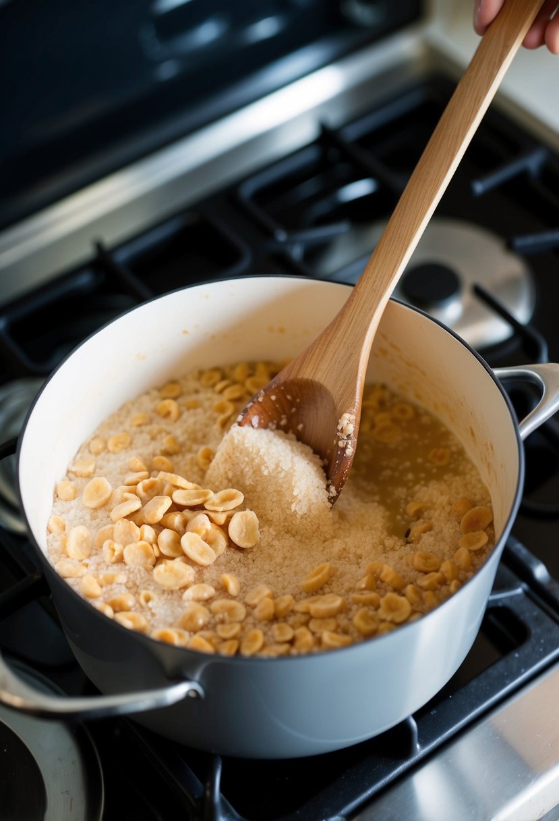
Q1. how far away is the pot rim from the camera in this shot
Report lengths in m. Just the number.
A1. 0.620

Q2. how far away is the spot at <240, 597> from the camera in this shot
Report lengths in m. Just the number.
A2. 0.723

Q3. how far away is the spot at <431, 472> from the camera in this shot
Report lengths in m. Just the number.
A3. 0.810

